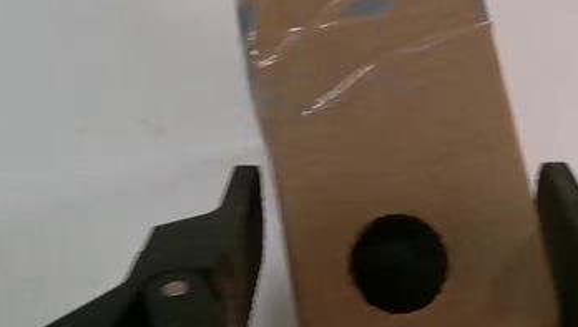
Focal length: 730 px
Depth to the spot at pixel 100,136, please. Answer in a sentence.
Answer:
The distance from the camera to the spot at pixel 100,136 is 14.8 inches.
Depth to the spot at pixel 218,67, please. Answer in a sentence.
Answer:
The distance from the camera to the spot at pixel 218,67 is 14.9 inches.
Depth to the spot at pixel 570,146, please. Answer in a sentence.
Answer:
The distance from the camera to the spot at pixel 570,146 is 14.1 inches.
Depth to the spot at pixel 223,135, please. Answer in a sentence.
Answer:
The distance from the camera to the spot at pixel 223,135 is 14.6 inches.
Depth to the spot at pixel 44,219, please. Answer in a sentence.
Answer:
The distance from the camera to the spot at pixel 44,219 is 14.7 inches.
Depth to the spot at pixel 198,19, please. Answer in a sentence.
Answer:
The distance from the camera to the spot at pixel 198,19 is 15.1 inches.
